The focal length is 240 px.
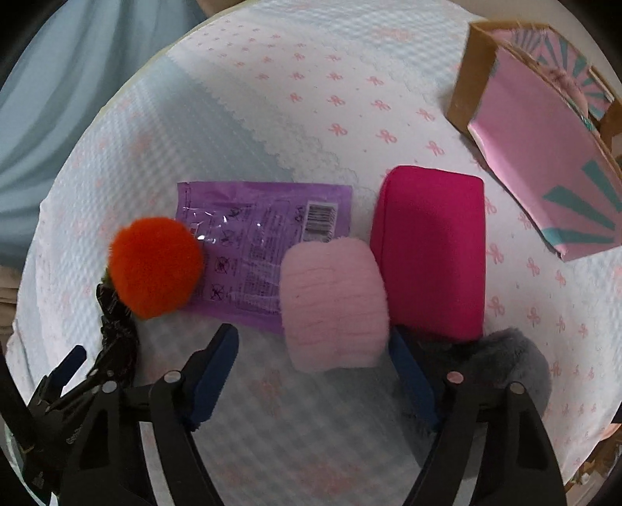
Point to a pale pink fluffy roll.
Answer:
[334,303]

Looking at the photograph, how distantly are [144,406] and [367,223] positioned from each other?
14.7 centimetres

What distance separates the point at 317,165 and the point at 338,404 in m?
0.156

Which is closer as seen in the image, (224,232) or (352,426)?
(352,426)

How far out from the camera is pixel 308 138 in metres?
0.159

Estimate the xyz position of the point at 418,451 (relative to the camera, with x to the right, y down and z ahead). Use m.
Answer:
(0.071, 0.125, 0.111)

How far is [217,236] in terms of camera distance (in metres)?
0.157

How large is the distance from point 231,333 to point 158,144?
0.731 ft

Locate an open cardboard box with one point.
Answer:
(544, 155)

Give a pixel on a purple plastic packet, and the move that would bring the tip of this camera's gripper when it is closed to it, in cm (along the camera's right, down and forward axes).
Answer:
(264, 218), offset (-3.2, -6.6, 2.4)

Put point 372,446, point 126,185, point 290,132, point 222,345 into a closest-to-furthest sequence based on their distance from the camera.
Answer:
point 222,345
point 372,446
point 290,132
point 126,185

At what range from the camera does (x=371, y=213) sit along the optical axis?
5.59 inches

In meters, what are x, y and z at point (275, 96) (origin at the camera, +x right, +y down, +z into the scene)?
(-0.032, -0.148, 0.173)

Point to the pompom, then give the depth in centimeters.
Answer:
[156,264], 11.7 centimeters

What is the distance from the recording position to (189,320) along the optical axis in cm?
15.3

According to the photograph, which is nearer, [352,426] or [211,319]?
[352,426]

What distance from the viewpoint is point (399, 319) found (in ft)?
0.384

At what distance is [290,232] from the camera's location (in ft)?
0.488

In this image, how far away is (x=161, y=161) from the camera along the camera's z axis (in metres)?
0.186

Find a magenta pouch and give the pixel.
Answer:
(432,249)

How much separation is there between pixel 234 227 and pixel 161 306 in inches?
2.84

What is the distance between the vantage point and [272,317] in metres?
0.142
